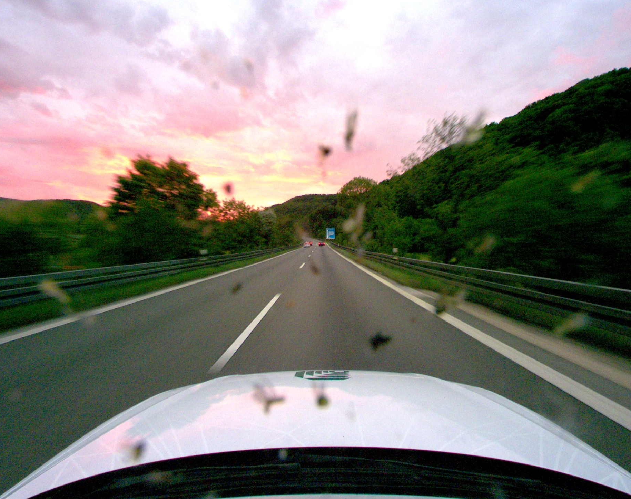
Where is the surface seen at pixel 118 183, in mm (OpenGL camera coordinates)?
(-15948, 5276, -27029)

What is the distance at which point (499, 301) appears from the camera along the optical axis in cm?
816

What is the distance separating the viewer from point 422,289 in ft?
38.0

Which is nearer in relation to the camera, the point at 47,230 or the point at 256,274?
the point at 47,230

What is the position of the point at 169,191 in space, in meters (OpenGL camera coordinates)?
(-14.10, 5.49, -32.31)

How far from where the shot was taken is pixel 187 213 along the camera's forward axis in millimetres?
30495

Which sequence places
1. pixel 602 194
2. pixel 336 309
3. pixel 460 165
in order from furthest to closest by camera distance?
pixel 460 165
pixel 602 194
pixel 336 309

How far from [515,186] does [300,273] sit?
13.0 meters

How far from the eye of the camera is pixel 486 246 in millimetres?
22204

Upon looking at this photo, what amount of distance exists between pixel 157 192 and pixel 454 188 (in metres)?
26.4

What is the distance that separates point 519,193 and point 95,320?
20.1 meters

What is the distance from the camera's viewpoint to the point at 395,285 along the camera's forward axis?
12.7m

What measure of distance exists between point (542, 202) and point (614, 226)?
343 centimetres

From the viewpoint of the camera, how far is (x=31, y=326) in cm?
665

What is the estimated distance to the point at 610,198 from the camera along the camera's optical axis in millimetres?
16291

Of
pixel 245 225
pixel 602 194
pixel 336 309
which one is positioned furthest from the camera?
pixel 245 225

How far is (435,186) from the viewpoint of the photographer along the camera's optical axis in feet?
122

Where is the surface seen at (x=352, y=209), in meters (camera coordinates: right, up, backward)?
(8.69, 9.30, -78.12)

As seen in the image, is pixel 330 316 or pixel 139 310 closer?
pixel 330 316

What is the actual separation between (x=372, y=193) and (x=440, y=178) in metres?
45.0

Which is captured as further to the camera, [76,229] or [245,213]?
[245,213]

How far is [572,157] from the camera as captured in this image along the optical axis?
853 inches

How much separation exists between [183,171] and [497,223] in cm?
2559
